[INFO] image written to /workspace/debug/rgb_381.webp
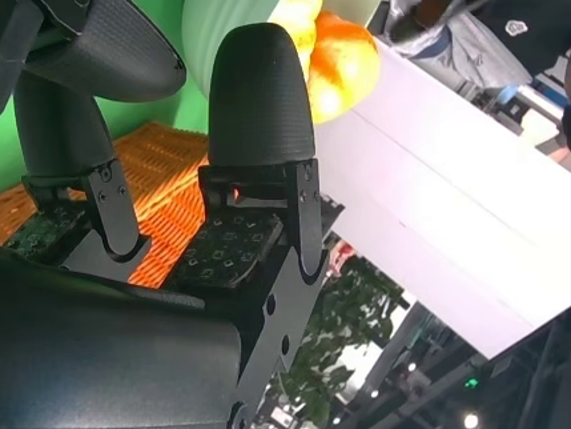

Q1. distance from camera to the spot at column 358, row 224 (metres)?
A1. Roughly 3.01 metres.

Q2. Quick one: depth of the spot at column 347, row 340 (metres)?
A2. Roughly 4.74 metres.

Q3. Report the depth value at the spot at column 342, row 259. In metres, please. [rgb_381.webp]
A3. Roughly 3.42 metres.

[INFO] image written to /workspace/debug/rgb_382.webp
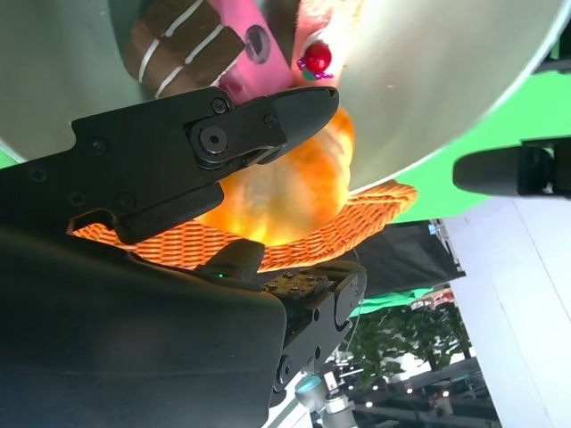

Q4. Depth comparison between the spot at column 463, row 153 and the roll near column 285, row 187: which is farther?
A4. The spot at column 463, row 153.

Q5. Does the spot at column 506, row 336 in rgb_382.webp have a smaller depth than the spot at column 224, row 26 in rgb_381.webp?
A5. No.

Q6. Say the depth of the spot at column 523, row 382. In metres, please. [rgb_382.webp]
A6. Roughly 2.17 metres.

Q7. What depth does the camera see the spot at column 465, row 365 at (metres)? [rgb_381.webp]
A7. Roughly 5.36 metres.

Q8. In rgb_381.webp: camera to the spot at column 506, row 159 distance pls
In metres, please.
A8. Roughly 2.43 metres.

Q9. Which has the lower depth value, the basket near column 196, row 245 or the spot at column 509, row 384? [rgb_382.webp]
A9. The basket near column 196, row 245.

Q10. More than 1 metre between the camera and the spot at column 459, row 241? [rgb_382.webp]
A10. Yes.

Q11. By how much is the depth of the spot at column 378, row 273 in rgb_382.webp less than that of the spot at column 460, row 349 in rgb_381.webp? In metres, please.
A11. 4.37 metres.

